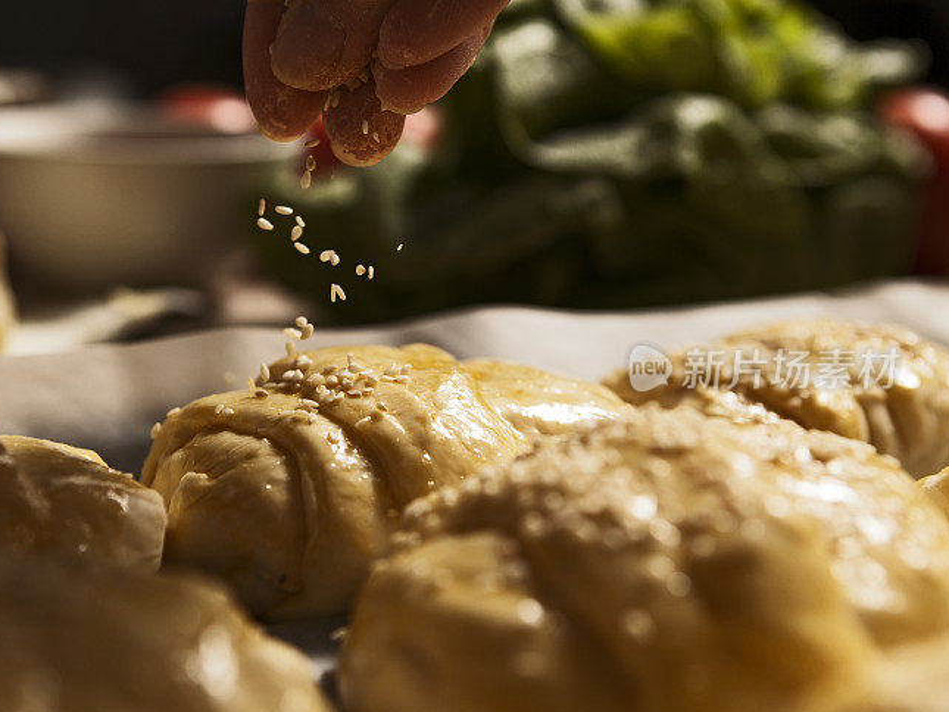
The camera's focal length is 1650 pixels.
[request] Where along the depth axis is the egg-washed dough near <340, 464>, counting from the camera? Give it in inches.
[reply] around 12.5 inches
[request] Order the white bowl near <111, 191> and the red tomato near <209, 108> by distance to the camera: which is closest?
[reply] the white bowl
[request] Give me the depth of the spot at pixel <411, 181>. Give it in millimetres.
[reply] around 566 millimetres
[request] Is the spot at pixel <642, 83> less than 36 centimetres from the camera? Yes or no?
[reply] no
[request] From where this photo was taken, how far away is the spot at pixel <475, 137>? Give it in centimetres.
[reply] around 55.5 centimetres
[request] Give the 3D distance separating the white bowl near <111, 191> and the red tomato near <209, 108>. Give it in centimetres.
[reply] around 20.0 centimetres
